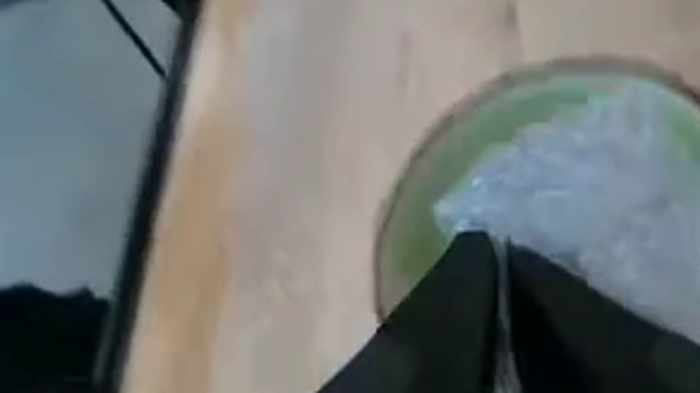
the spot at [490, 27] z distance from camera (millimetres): 332
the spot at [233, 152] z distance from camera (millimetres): 377
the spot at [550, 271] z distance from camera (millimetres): 87
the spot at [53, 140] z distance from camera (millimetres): 1643
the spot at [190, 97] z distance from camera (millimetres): 412
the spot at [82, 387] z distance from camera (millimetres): 353
